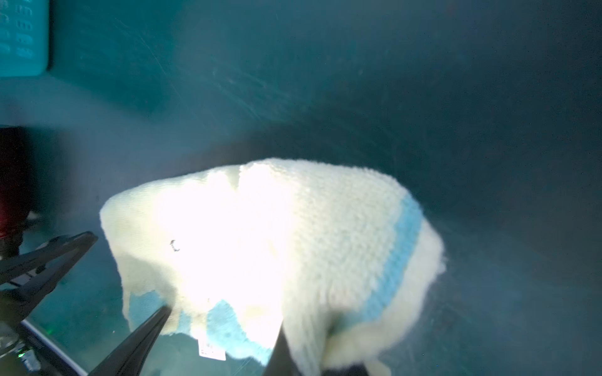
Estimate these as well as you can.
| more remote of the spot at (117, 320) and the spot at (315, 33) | The spot at (117, 320). |
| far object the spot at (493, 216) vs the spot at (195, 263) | The spot at (195, 263). |
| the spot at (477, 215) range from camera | 10.9cm. |
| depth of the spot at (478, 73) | 10.1cm. |
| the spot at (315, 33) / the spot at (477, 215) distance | 12.8cm. |
